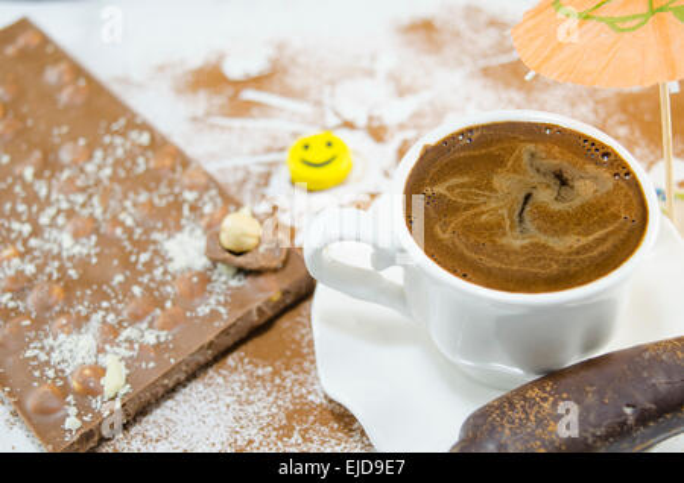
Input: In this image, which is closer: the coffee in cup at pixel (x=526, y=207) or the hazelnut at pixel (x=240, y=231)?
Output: coffee in cup
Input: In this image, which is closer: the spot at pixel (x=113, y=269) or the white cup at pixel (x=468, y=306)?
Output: white cup at pixel (x=468, y=306)
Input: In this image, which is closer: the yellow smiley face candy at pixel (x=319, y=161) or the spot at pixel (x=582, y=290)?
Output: spot at pixel (x=582, y=290)
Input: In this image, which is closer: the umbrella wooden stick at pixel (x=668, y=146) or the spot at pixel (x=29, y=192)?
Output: umbrella wooden stick at pixel (x=668, y=146)
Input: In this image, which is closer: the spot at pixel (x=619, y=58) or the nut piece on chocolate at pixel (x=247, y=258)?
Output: spot at pixel (x=619, y=58)
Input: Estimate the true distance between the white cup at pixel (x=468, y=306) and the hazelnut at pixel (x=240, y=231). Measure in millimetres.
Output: 85
